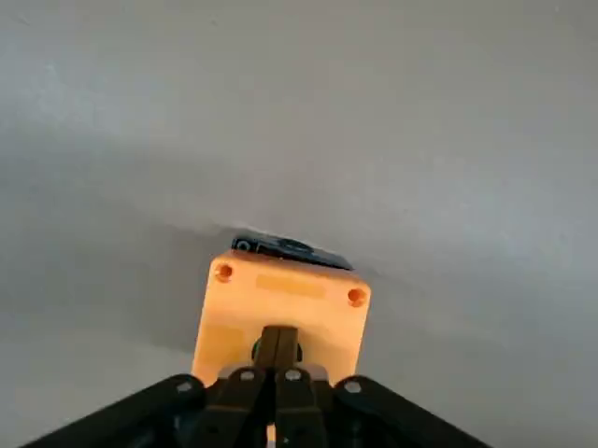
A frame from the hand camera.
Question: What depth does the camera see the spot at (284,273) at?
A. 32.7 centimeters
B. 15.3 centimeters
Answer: B.

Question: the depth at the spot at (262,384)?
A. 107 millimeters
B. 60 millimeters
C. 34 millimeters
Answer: A.

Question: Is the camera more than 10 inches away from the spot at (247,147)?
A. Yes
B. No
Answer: B.

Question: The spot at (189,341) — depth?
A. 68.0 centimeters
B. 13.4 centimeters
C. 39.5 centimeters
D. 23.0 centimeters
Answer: D.

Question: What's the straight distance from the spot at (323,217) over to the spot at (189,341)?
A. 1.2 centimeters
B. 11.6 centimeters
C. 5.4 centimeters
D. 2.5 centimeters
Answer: B.

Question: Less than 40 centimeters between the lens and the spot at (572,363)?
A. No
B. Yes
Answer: B.

